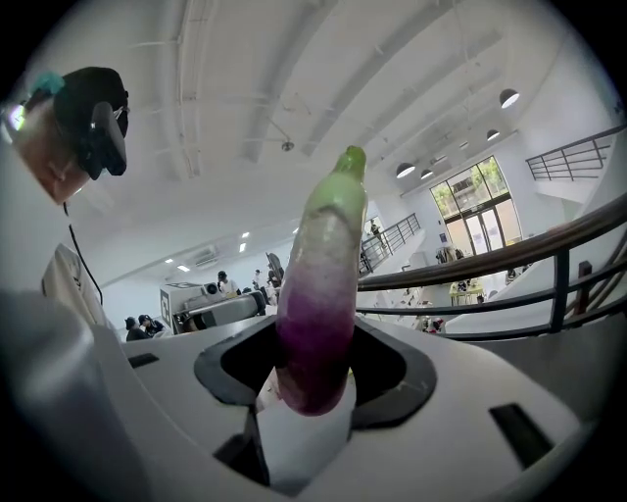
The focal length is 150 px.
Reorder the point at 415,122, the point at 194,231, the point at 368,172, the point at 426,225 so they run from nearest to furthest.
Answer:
the point at 194,231 → the point at 415,122 → the point at 368,172 → the point at 426,225

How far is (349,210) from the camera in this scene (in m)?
0.07

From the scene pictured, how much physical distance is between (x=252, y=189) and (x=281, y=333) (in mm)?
2875

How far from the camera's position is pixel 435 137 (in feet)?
10.81

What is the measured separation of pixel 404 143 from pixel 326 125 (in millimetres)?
2672

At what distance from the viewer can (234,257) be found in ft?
18.14

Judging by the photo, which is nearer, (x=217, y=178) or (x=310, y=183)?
(x=217, y=178)

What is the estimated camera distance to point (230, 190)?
2280 millimetres

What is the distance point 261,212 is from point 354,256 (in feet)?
8.91

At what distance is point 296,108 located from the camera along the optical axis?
1.90 m

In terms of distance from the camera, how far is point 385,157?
3996mm

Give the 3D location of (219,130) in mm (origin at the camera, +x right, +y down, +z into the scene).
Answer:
(-1391, -1688, 1622)

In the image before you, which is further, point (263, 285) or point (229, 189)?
point (263, 285)

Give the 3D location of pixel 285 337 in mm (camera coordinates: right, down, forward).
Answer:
(-16, 52, 75)

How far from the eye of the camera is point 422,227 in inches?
214.77

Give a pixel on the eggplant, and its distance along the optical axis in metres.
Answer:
(319, 283), 0.073 metres

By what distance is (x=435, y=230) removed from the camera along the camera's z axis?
5.11 metres

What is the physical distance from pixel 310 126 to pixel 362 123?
1.28 m
